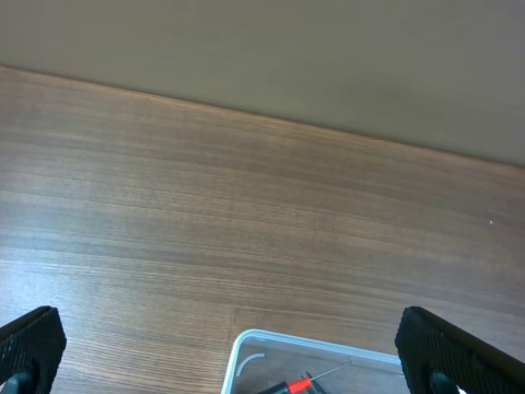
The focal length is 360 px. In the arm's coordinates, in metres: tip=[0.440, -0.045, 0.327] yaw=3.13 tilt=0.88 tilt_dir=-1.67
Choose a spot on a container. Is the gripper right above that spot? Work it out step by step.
Container: pixel (275, 364)
Spot straight below the gripper: (199, 346)
Offset right in the image ≈ 0.087 m
Offset up in the image ≈ -0.019 m
Image right, in the arm's axes = (cos(yaw), sin(yaw)) = (cos(3.13), sin(3.13)) = (-1.000, 0.012)
Image up, in the arm's axes = (-sin(yaw), cos(yaw)) = (-0.012, -1.000)
Move = offset right * image right + offset up * image up = 0.087 * (-1.000, 0.012) + (-0.019) * (-0.012, -1.000) = (-0.087, 0.020) m
Target = tip + move = (0.440, -0.045) + (-0.087, 0.020) = (0.353, -0.025) m
Distance to move = sqrt((-0.087)^2 + 0.020^2) = 0.089 m
Lined up (within 0.02 m)? 0.089 >= 0.02, so no
